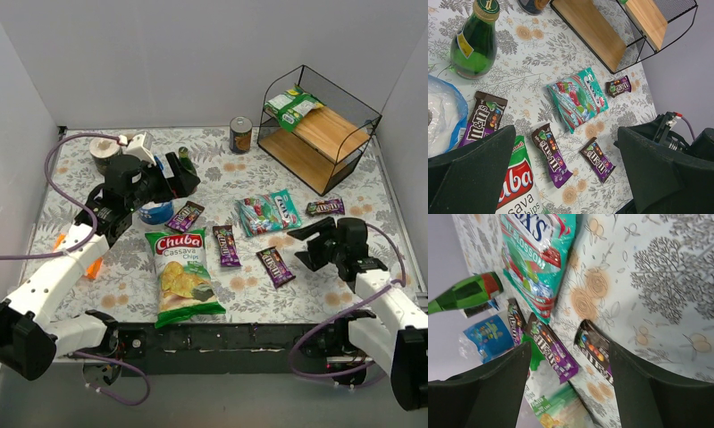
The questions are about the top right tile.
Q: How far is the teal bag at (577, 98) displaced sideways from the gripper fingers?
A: Right: 27 millimeters.
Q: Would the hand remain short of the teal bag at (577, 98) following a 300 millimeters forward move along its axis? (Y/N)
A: N.
